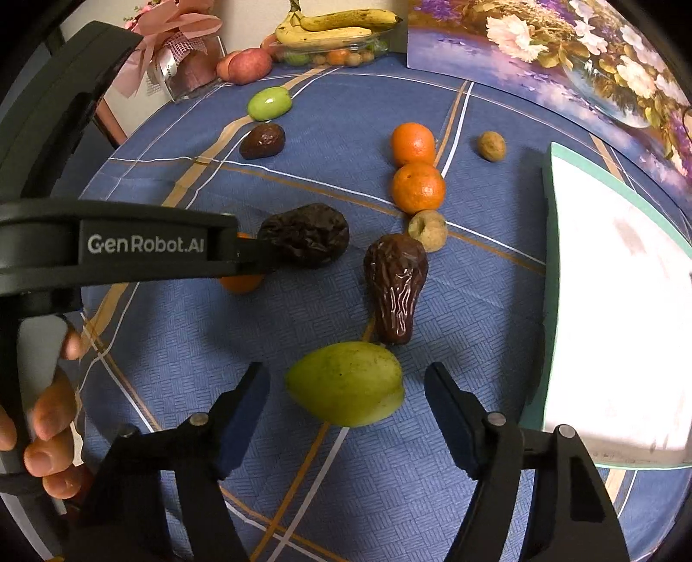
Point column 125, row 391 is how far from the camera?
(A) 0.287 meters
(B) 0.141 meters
B
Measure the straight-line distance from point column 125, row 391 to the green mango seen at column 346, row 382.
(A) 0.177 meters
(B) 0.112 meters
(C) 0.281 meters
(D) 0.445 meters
A
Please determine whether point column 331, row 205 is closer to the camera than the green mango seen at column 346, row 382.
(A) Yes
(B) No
B
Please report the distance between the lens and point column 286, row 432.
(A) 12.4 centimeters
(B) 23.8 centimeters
A
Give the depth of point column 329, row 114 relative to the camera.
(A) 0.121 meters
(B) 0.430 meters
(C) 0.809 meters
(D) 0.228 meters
D
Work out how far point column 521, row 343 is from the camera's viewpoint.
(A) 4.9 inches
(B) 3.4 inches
A
